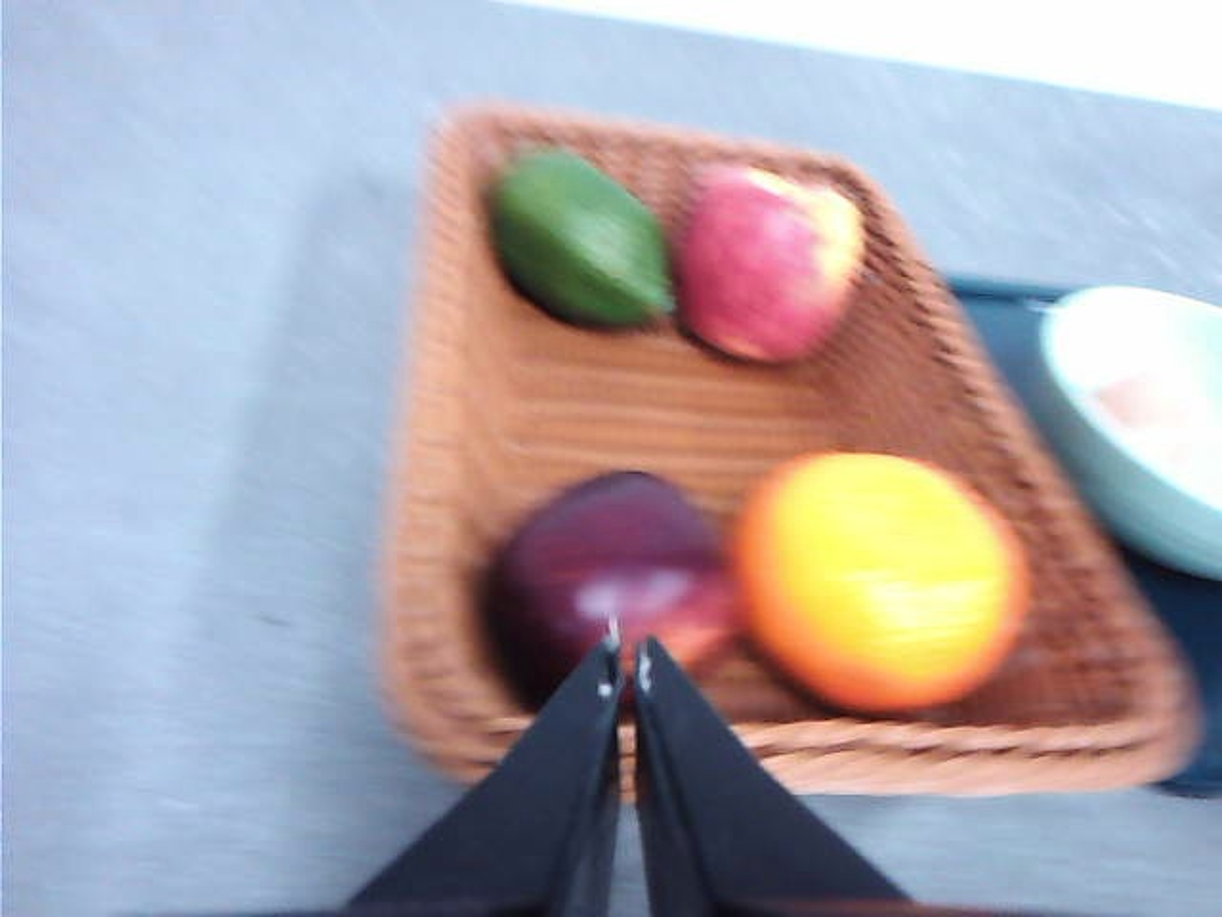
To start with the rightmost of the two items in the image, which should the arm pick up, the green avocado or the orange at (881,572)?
the orange
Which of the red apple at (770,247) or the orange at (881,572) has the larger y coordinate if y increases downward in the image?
the orange
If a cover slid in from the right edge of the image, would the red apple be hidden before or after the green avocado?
before
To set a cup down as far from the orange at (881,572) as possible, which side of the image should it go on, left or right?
left
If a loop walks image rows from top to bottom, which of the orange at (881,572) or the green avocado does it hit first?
the green avocado
